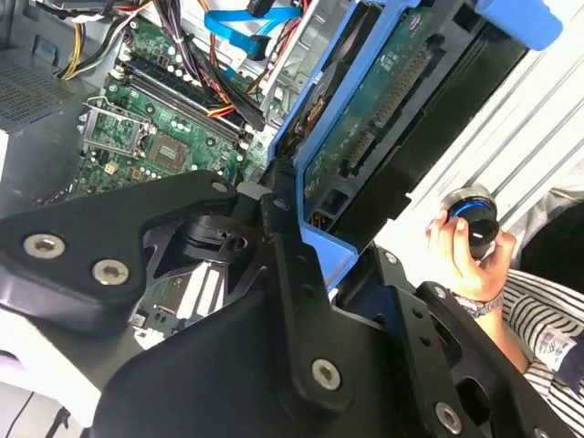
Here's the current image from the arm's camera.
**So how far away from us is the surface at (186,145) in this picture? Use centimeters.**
42.8 cm

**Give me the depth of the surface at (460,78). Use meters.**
0.100 m

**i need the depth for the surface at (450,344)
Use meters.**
0.105 m

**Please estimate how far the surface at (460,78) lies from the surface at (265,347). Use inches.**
3.5 in

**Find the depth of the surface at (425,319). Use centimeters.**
9.1 cm

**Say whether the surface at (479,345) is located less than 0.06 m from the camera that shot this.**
no

